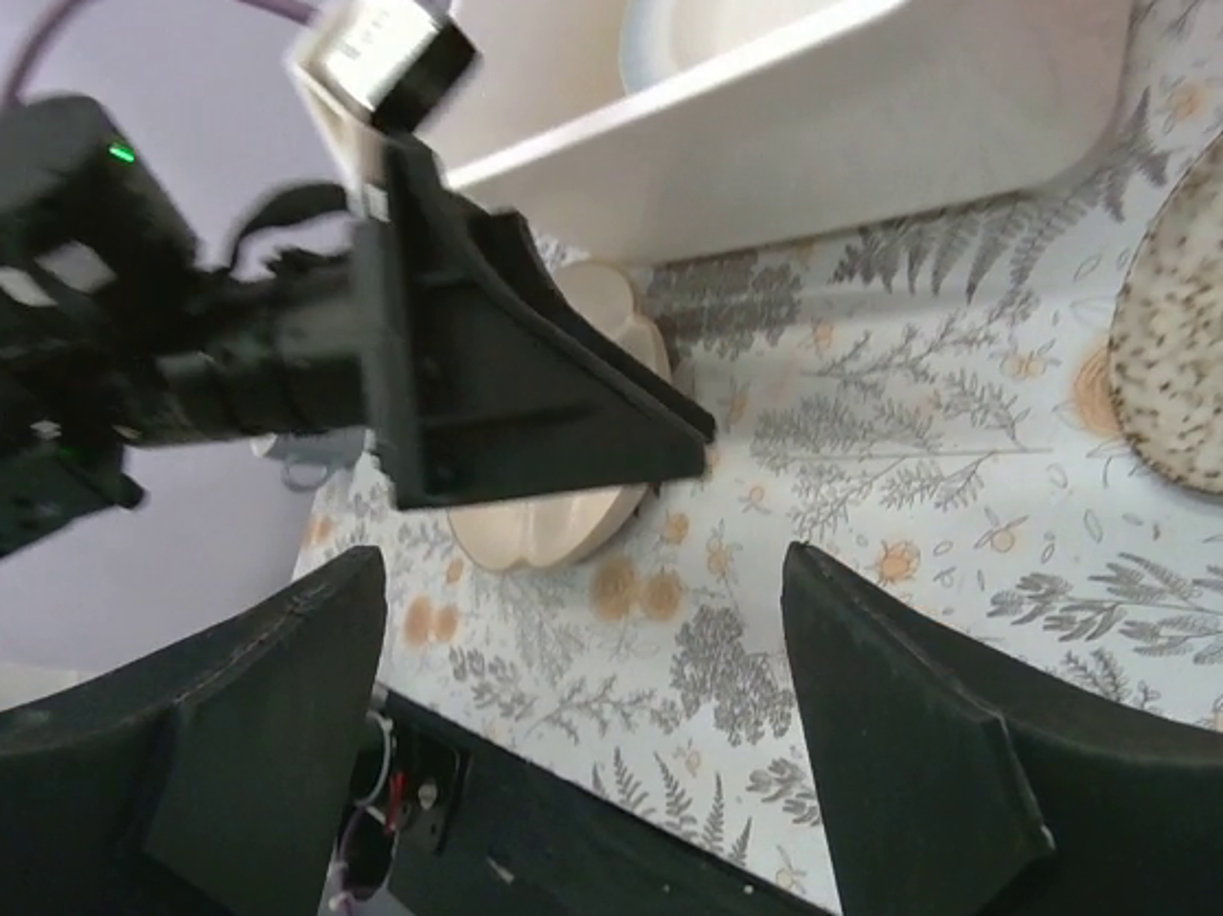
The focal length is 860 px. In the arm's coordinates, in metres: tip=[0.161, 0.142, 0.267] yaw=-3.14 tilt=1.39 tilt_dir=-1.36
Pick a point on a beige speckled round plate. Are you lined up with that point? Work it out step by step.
Beige speckled round plate: pixel (1199, 331)
Where the gripper would land if it went straight down: (1115, 712)
Offset right in the image ≈ 0.060 m
Offset up in the image ≈ 0.130 m
Image right, in the arm's axes = (cos(yaw), sin(yaw)) = (cos(-3.14), sin(-3.14)) = (-1.000, -0.002)
Image up, in the arm's axes = (-sin(yaw), cos(yaw)) = (0.002, -1.000)
Move = offset right × image right + offset up × image up = 0.060 × (-1.000, -0.002) + 0.130 × (0.002, -1.000) = (-0.060, -0.130) m
Goal = tip + move = (0.161, 0.142) + (-0.060, -0.130) = (0.101, 0.012) m
Length of the move = √((-0.060)² + (-0.130)²) = 0.143 m
Lined up (within 0.02 m)? 0.143 ≥ 0.02, so no
